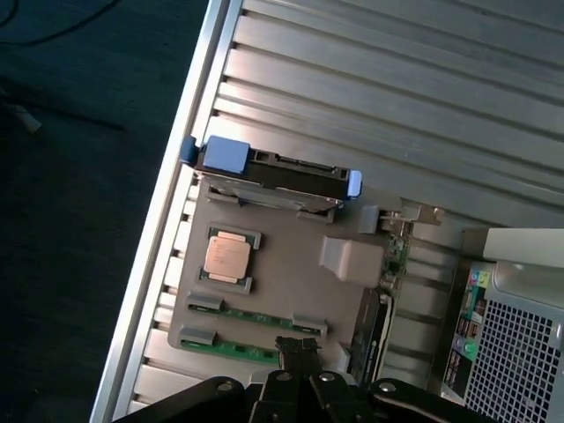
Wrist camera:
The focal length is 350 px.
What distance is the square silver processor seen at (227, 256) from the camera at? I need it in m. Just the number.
0.355

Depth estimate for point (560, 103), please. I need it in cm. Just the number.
39.5

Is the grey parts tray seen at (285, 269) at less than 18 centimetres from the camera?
No

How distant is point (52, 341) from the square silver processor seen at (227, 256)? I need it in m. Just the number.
1.173

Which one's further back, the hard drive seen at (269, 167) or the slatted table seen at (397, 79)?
slatted table

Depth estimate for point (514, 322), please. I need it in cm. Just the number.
28.8

